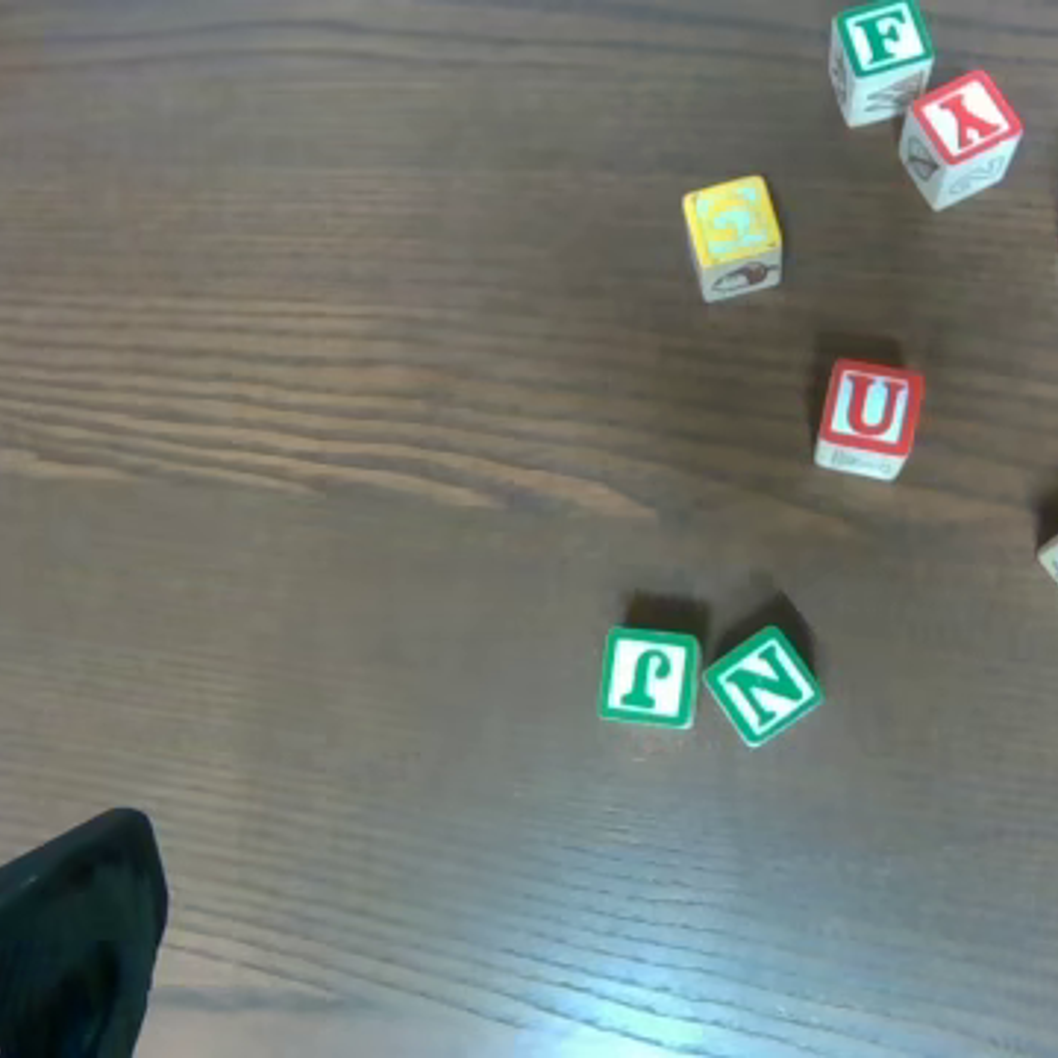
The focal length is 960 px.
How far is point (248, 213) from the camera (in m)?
0.409
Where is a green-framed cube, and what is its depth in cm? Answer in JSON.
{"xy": [897, 57], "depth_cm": 34.6}
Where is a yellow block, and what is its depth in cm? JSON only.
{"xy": [730, 207], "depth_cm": 34.3}
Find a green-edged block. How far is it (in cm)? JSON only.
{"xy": [762, 680], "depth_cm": 30.9}
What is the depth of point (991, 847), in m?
0.316
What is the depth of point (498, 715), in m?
0.349
